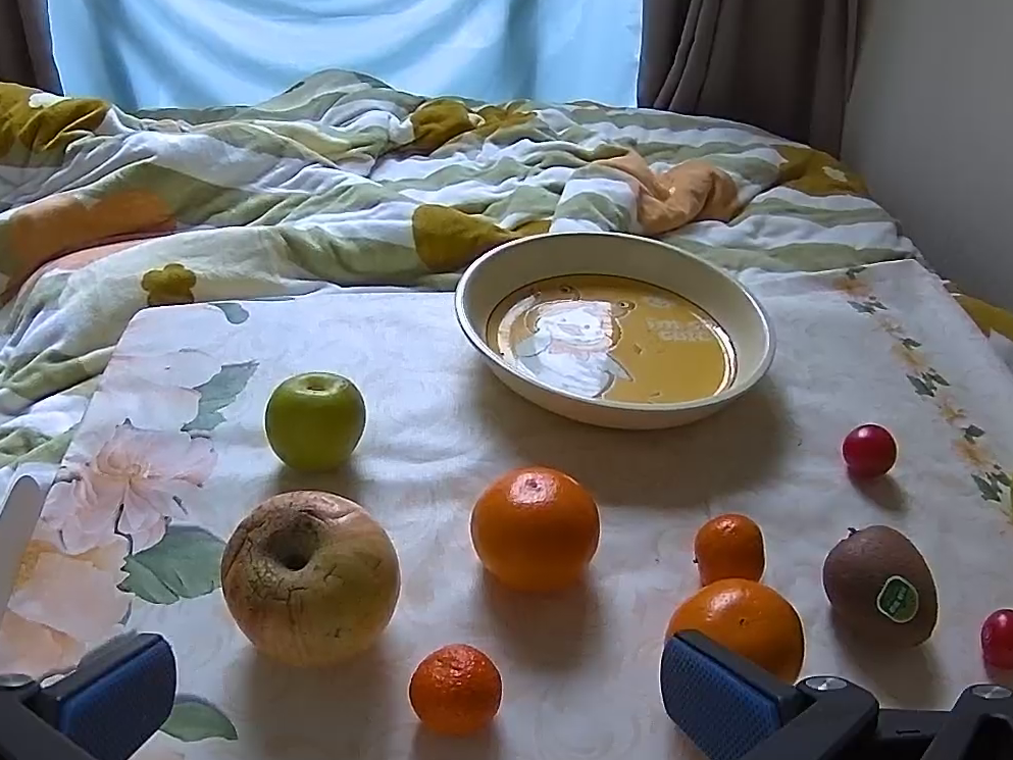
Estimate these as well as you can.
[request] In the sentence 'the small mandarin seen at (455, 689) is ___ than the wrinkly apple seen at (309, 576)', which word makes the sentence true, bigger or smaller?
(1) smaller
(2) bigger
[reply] 1
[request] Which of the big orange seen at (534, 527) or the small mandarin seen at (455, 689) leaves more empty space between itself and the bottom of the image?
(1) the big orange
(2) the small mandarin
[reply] 1
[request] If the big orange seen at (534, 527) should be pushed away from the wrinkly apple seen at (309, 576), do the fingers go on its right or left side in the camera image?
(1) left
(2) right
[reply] 1
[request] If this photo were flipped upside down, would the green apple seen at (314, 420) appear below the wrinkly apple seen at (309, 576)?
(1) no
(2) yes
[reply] 2
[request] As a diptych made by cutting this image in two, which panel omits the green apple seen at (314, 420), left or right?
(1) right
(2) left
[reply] 1
